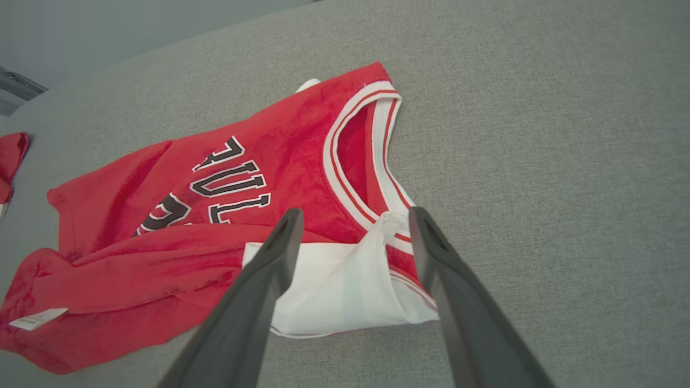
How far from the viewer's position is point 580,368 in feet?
0.605

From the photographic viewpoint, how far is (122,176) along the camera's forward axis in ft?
0.929

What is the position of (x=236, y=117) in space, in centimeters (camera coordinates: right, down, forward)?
(-11.9, -8.4, 29.1)

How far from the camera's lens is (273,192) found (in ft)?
0.801

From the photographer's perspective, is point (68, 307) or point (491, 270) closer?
point (491, 270)

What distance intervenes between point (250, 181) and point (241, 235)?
0.054m

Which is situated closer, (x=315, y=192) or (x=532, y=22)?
(x=315, y=192)

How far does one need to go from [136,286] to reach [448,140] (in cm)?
30.9

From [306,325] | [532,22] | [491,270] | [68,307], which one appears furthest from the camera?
[532,22]

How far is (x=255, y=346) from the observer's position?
66 mm

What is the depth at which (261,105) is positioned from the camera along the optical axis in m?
0.289

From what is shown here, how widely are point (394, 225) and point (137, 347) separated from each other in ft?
0.893

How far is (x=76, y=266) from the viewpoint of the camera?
0.239m

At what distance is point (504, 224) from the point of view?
212mm

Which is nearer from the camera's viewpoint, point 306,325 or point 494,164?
point 306,325

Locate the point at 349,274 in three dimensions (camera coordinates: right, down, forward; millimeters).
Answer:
(3, 50, 165)

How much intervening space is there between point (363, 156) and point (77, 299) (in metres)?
0.293

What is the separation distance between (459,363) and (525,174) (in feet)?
0.679

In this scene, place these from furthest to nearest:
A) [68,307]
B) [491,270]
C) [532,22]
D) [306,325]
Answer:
[532,22], [68,307], [491,270], [306,325]

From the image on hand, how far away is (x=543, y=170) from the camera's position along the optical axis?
0.712ft

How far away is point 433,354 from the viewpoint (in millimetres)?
204

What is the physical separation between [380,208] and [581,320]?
171mm

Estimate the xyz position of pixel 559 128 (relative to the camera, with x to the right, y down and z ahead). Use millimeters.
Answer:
(186, -56, 224)
